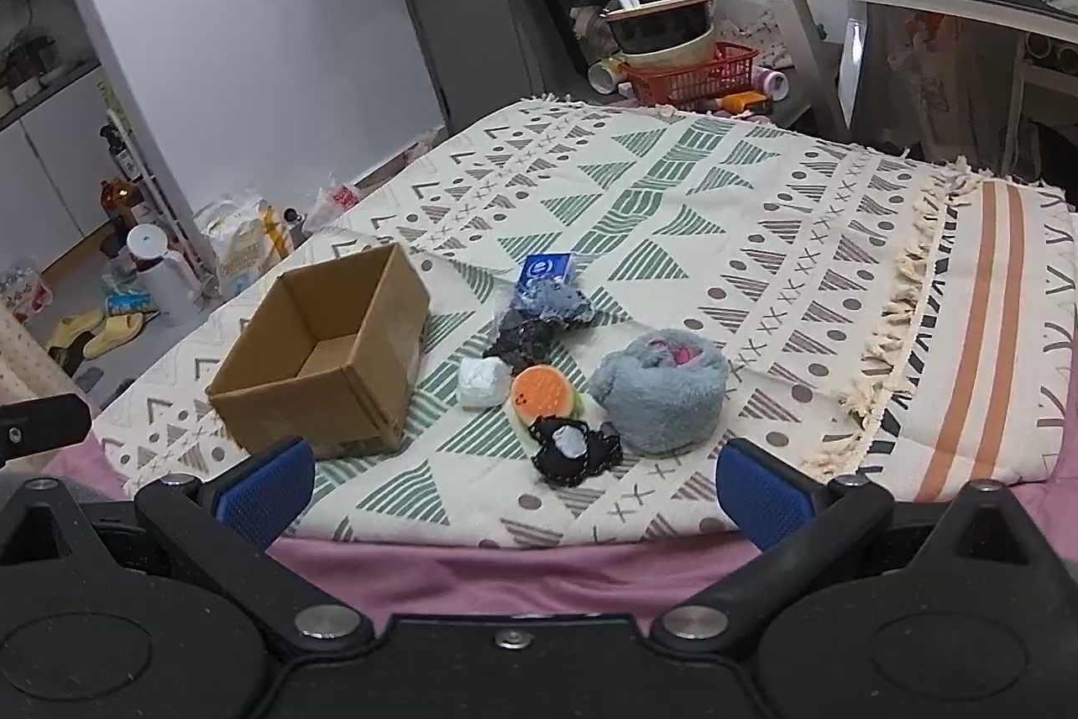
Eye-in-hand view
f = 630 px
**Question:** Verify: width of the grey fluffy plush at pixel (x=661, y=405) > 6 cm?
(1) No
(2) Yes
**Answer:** 2

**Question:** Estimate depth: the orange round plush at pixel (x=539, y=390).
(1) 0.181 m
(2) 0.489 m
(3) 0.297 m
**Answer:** 2

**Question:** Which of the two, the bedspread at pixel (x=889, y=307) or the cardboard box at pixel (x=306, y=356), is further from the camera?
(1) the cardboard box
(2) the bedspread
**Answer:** 1

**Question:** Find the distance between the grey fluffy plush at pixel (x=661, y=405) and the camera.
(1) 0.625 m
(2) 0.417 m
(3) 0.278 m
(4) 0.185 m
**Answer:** 2

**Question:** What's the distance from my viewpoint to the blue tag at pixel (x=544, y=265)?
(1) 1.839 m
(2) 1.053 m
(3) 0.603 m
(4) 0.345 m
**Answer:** 3

